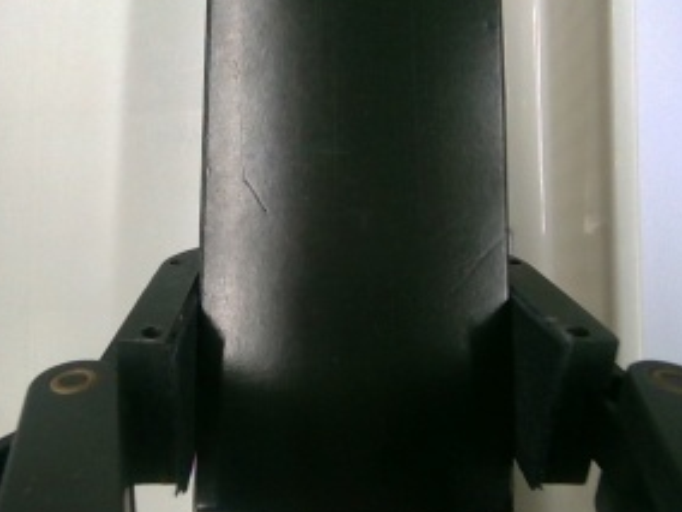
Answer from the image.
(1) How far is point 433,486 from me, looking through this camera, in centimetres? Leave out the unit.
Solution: 7.8
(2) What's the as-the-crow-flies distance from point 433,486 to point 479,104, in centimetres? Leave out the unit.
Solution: 5.8
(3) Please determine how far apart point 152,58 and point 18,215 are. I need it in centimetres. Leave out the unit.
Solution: 6.0
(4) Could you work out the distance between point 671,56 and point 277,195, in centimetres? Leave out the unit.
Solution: 12.4
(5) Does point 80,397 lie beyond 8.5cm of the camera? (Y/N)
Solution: N
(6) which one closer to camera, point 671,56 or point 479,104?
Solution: point 479,104
